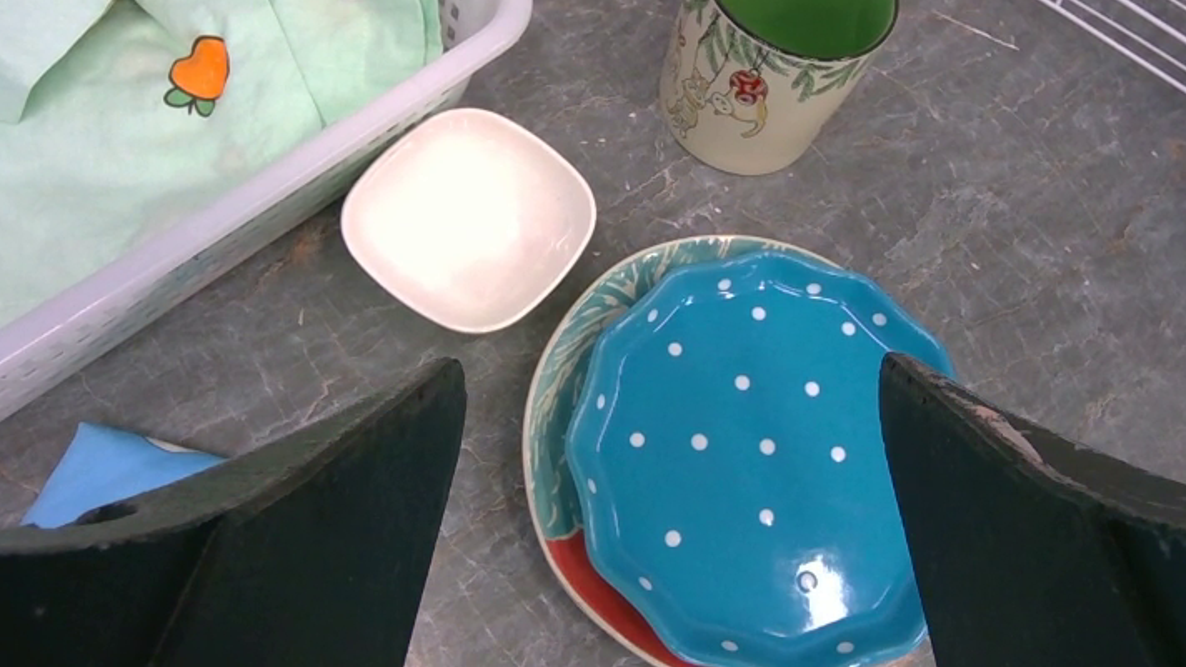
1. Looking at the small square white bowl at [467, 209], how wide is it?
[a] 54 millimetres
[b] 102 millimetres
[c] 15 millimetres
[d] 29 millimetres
b
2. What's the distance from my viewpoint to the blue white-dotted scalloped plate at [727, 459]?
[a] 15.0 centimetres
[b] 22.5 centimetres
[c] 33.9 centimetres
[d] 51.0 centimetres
c
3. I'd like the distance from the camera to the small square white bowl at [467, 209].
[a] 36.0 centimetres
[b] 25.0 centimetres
a
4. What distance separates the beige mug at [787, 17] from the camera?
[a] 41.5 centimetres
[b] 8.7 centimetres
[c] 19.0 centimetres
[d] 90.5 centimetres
a
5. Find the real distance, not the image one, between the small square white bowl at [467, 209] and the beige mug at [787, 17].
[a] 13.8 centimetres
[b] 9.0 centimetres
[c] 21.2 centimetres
c
